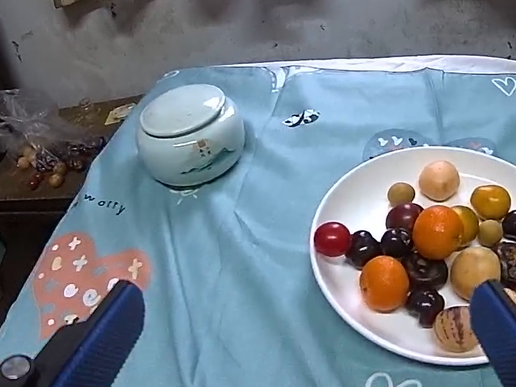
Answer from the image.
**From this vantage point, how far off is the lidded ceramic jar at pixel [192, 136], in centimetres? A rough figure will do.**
About 44 centimetres

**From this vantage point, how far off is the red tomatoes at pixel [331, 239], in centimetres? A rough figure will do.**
About 35 centimetres

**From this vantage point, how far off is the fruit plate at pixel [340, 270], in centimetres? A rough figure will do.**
About 36 centimetres

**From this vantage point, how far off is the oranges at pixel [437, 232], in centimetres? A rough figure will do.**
About 32 centimetres

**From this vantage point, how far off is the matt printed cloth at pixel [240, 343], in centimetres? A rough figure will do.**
About 32 centimetres

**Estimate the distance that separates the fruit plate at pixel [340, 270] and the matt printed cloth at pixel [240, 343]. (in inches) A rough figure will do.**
About 4 inches

